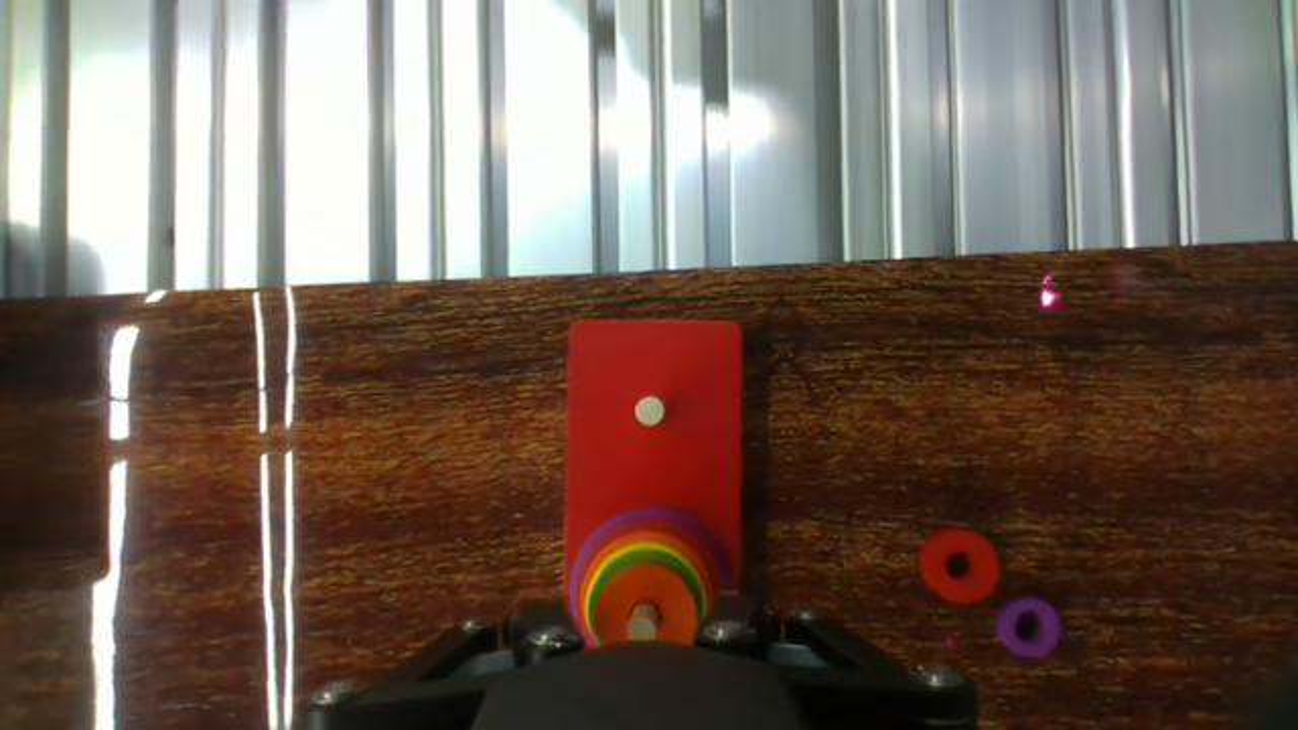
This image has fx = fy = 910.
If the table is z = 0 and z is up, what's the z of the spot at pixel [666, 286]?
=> 0.000 m
